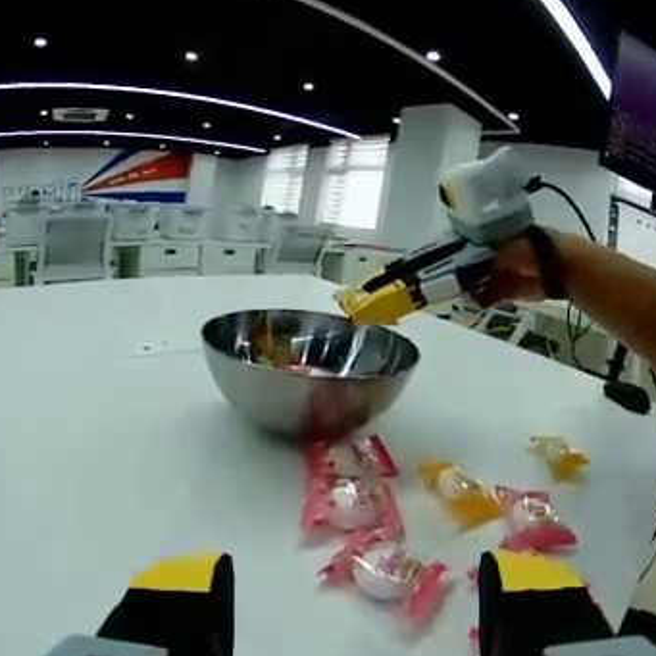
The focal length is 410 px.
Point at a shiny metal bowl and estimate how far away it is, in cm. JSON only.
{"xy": [347, 385], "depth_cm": 29.1}
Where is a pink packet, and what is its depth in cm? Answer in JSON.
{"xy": [372, 562], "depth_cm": 21.1}
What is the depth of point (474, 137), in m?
4.145
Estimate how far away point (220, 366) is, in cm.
30.3
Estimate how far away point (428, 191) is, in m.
4.095
